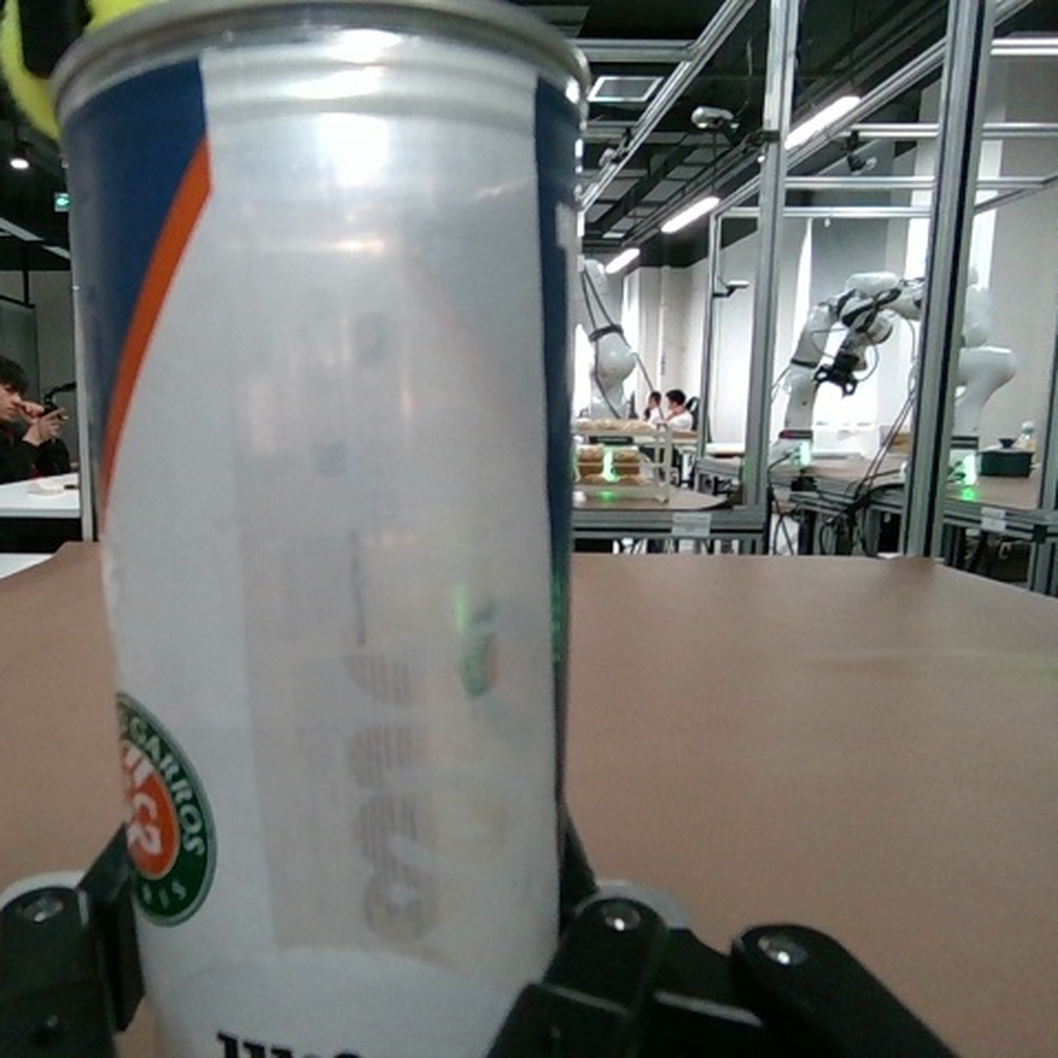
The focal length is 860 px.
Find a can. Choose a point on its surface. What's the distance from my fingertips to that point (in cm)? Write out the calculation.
Where the fingertips would meet: pixel (354, 861), depth ≈ 16.4 cm
Can: pixel (333, 554), depth ≈ 9.5 cm
Ahead = object depth - fingertip depth = 9.5 - 16.4 = -6.9 cm
Right of the fingertips ≈ 0.2 cm
Down from the fingertips ≈ -6.0 cm
Straight-line distance = √(ahead² + right² + down²) = √((-6.9)² + 0.2² + (-6.0)²) = 9.1 cm
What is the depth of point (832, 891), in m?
0.353
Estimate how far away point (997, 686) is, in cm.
62.0
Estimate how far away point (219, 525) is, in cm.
9.6
